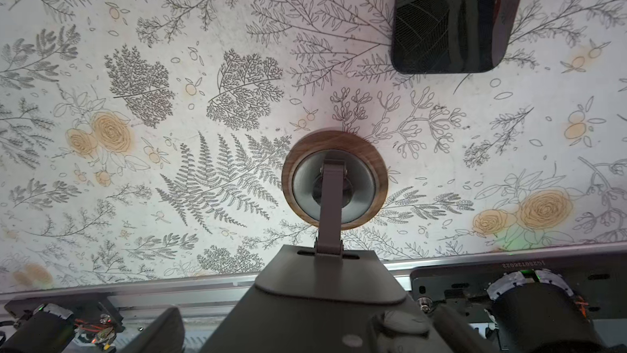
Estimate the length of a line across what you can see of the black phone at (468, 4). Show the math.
Real size ≈ 7.1 cm
Opposite edges: (395, 4), (518, 4)
Apparent size = 518 - 395 = 123 px
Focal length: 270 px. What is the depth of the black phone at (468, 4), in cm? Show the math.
Depth = focal length × real size / apparent size = 270 × 7.1 / 123 = 15.6 cm
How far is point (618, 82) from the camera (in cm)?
17.6
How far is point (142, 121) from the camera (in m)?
0.244
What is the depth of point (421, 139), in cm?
21.3
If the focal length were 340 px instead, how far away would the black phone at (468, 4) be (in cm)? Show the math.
Depth = focal length × real size / apparent size = 340 × 7.1 / 123 = 19.6 cm
